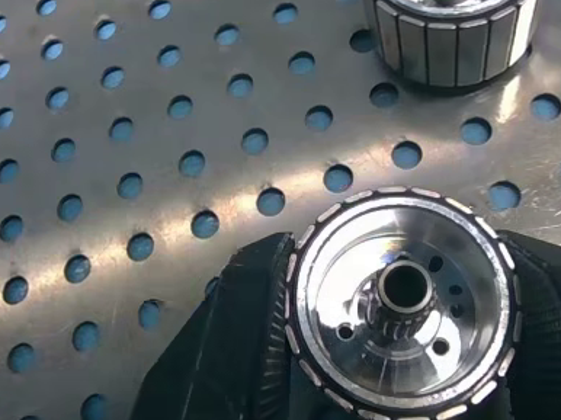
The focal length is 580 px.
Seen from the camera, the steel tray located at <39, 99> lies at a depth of 153 mm.
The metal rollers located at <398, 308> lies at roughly 83 mm from the camera.
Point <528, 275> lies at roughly 82 mm from the camera.
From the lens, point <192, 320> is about 76 mm away.
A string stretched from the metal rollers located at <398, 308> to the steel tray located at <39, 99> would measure 115 mm.
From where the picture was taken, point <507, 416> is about 101 mm away.
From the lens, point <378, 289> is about 85 mm away.
